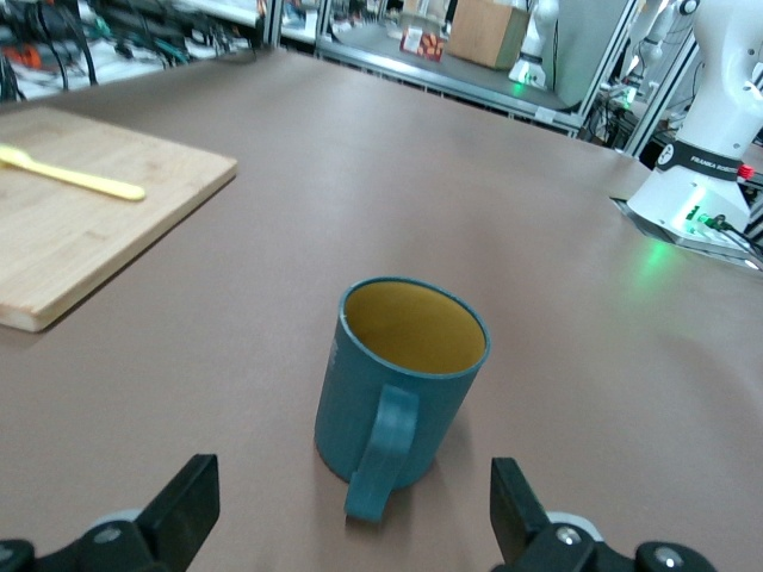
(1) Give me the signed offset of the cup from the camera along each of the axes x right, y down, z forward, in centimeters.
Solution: (0.9, 4.1, 21.1)
